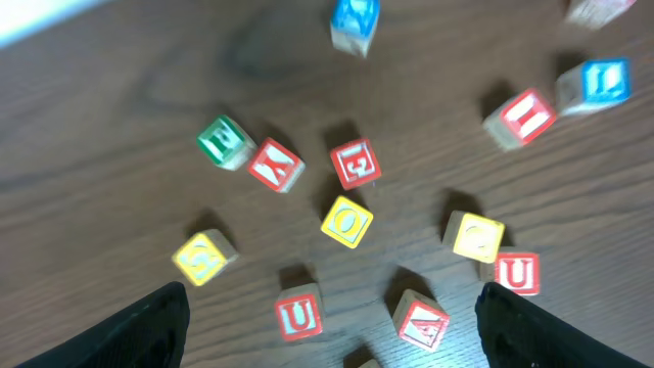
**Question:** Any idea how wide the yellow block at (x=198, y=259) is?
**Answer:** Maybe 3.2 centimeters.

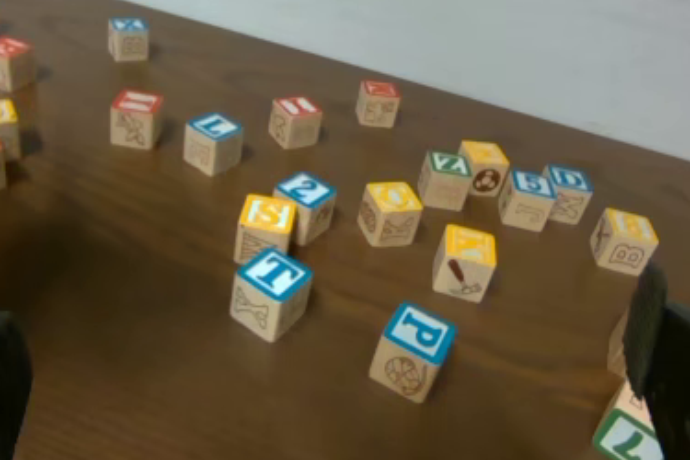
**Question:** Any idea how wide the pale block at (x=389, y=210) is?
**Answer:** Maybe 3.9 centimeters.

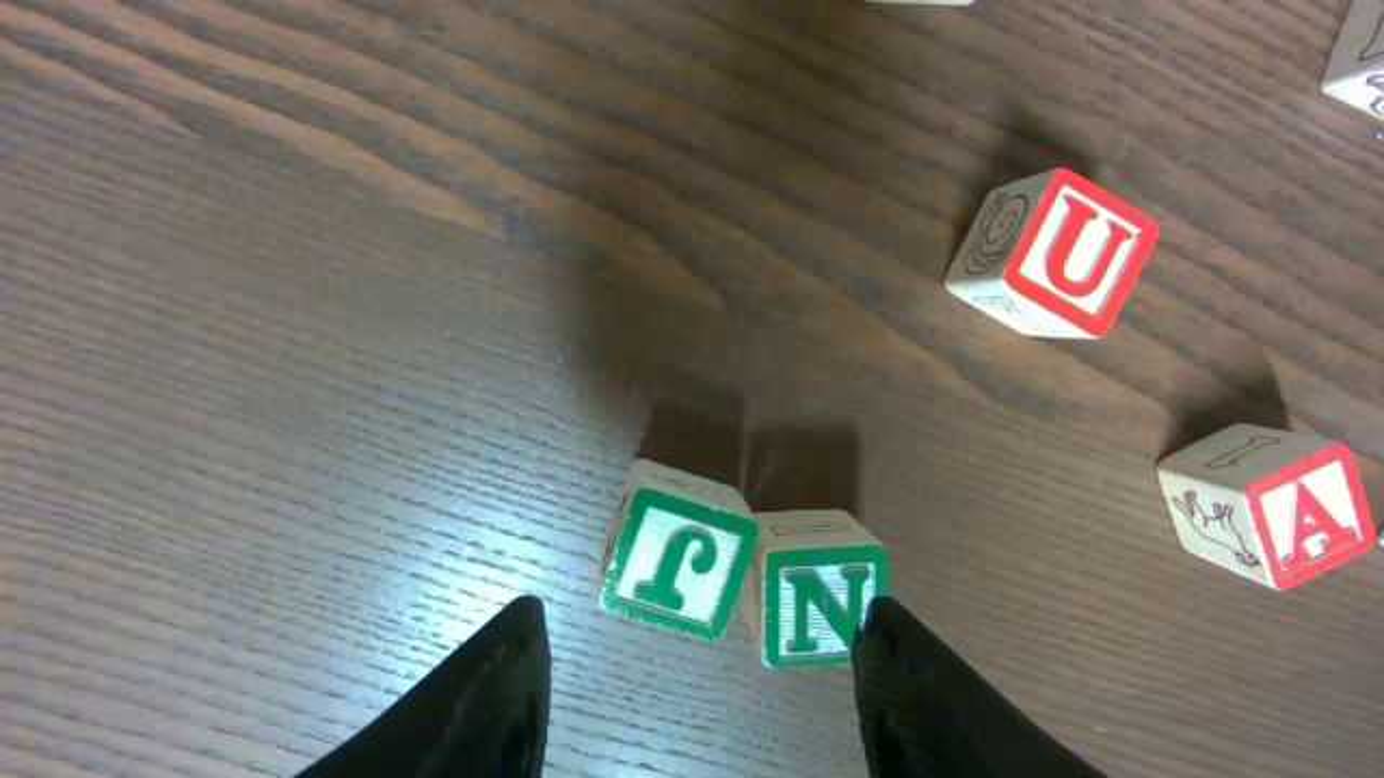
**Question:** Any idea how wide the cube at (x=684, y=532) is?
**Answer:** Maybe 3.1 centimeters.

